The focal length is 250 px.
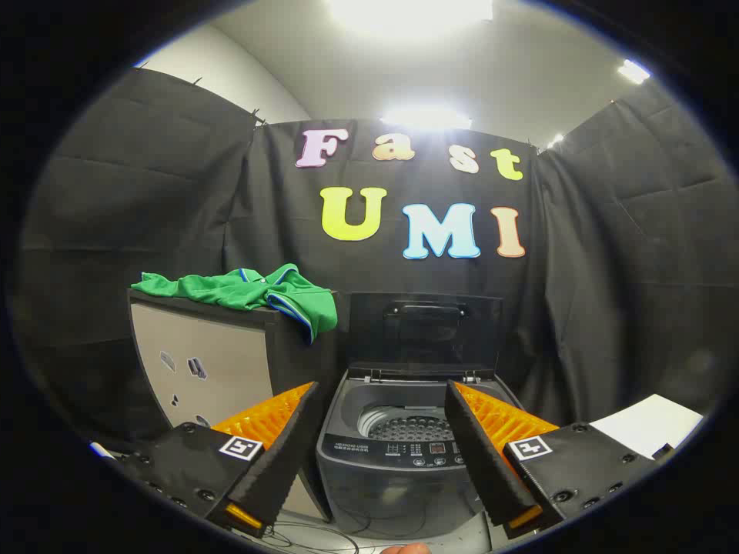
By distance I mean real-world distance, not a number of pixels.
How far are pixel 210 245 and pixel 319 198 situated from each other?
1.913 ft

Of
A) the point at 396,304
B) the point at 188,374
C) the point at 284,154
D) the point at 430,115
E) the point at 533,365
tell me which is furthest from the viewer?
the point at 430,115

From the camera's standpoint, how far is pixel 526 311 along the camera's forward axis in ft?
3.561

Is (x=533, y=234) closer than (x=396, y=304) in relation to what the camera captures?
No

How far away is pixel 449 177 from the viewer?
3.794 feet

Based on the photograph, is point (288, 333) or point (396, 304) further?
point (396, 304)

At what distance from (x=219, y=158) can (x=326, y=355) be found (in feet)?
3.847

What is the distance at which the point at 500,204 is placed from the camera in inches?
44.51

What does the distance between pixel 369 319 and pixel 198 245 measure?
0.882 m

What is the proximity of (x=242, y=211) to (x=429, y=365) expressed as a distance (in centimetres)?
110.8

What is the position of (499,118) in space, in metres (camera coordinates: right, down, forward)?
(1.364, -2.037, 1.938)

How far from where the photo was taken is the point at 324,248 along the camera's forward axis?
114.8 cm

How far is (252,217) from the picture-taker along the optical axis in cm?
108.6

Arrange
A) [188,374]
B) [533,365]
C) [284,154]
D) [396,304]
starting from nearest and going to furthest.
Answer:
[188,374] → [396,304] → [533,365] → [284,154]

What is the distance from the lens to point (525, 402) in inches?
36.58

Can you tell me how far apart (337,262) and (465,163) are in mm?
913

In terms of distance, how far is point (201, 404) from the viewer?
287 mm

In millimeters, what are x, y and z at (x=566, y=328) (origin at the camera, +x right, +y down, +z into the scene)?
(839, 244, 818)

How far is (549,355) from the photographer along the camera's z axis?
92.2 centimetres

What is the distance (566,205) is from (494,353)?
1.054 metres

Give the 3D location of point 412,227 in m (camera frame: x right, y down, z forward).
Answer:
(0.199, -0.267, 1.143)

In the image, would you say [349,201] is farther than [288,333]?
Yes

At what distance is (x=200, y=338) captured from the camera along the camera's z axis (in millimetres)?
289
